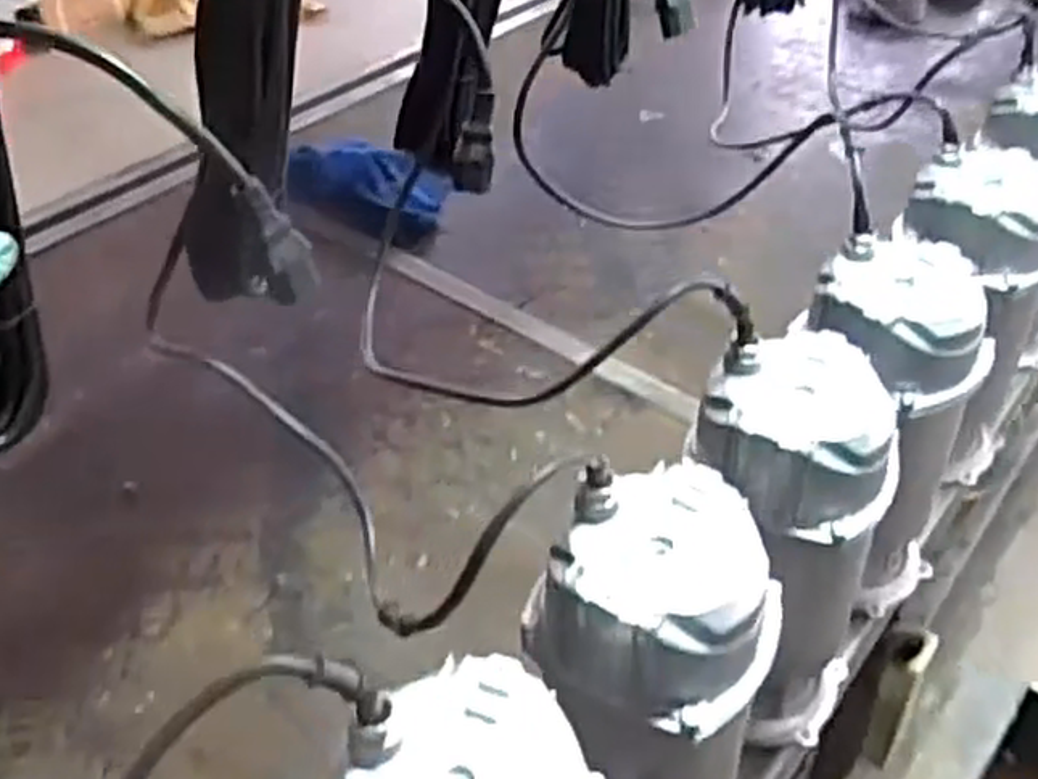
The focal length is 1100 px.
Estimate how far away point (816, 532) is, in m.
0.717
